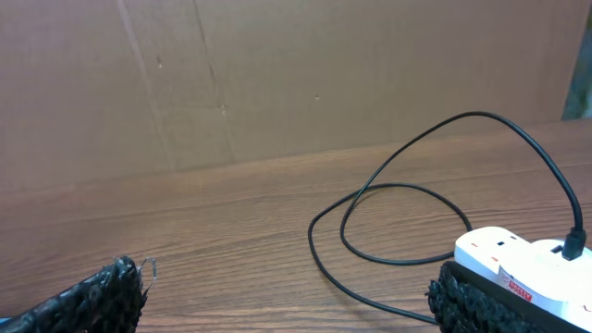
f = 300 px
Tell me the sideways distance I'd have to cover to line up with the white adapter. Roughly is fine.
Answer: Right 0.19 m.
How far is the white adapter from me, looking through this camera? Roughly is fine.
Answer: Approximately 0.24 m.
